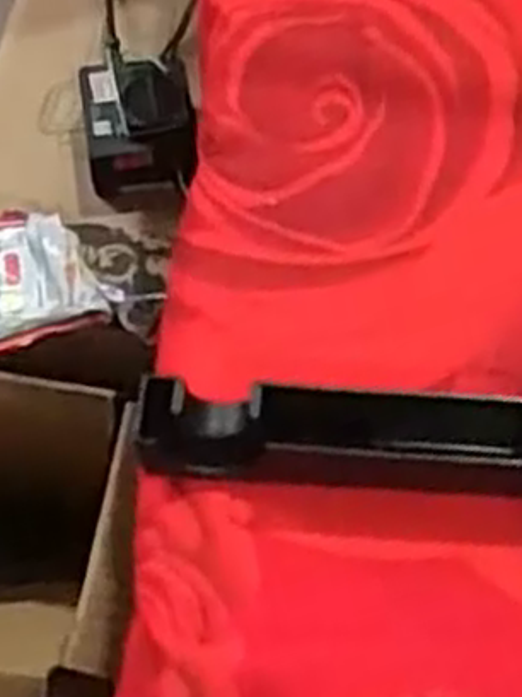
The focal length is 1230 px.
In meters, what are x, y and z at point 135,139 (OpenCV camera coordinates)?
(-0.082, -0.138, 0.821)

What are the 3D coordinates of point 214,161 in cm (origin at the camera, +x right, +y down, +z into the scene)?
(-1.8, -7.2, 48.0)

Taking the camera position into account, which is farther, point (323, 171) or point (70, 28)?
point (70, 28)

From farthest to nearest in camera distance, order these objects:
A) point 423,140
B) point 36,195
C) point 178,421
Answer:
point 36,195
point 423,140
point 178,421

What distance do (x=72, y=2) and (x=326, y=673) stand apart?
673mm

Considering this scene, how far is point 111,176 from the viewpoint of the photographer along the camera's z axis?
833mm

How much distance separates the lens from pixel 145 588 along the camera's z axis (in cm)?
40.4

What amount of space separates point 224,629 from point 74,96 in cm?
56.9

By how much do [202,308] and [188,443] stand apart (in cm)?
6.2

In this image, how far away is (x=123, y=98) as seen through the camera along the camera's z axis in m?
0.828

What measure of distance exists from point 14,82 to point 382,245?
19.71 inches

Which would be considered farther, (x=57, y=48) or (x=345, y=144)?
(x=57, y=48)

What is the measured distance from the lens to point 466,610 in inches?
15.23

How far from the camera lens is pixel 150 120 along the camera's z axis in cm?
82.4

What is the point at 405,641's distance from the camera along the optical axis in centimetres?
38.1

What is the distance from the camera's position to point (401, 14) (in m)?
0.509

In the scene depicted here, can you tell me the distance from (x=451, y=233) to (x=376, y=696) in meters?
0.177

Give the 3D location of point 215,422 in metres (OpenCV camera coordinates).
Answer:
(-0.015, 0.024, 0.407)

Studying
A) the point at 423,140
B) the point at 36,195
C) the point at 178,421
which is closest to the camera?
the point at 178,421

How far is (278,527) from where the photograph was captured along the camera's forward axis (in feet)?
1.330

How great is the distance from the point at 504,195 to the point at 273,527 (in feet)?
0.524

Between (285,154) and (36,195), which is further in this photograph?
(36,195)

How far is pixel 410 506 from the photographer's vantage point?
40.7 cm
